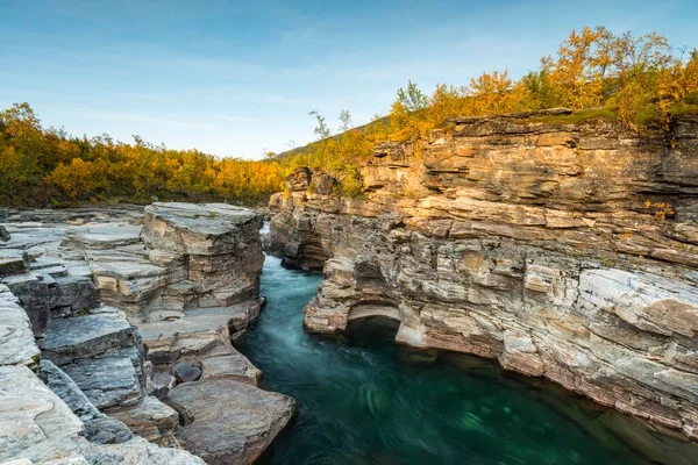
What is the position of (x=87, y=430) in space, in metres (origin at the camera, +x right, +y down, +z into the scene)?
(-3.61, 2.74, 4.95)

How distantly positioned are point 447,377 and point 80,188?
5289cm

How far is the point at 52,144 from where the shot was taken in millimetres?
53906

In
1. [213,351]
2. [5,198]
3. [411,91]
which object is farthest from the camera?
[5,198]

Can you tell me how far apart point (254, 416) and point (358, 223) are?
17301 mm

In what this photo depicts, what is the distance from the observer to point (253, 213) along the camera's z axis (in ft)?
91.7

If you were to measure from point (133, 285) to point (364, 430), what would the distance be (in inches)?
546

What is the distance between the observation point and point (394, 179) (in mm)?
25781

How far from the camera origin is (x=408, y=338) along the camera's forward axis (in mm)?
21094

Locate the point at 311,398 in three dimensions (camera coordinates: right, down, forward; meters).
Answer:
(-1.75, 7.69, 16.62)

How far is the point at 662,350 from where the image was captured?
43.5ft

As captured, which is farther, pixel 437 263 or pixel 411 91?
pixel 411 91

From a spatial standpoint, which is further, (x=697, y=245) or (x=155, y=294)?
(x=155, y=294)

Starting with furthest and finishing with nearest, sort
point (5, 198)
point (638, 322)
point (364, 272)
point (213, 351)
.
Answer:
point (5, 198) → point (364, 272) → point (213, 351) → point (638, 322)

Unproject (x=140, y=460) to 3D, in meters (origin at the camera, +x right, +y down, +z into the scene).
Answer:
(-2.31, 2.53, 3.96)

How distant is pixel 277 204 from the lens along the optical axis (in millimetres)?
51125

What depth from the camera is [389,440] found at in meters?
14.2

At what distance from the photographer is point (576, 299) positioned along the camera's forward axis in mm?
15812

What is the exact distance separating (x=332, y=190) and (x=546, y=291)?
1994 cm

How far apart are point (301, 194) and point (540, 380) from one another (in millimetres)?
25829

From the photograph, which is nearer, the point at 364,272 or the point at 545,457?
the point at 545,457

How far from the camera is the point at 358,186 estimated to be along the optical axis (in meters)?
29.2

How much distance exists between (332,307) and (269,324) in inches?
171
